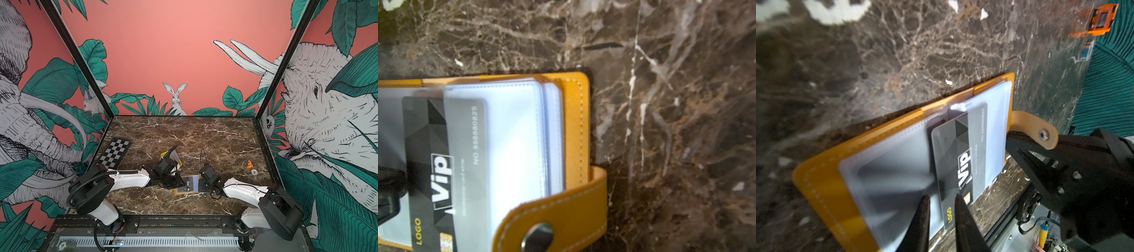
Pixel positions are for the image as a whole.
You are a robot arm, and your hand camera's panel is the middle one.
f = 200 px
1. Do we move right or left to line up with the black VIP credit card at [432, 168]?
left
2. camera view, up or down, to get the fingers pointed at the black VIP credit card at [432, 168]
up
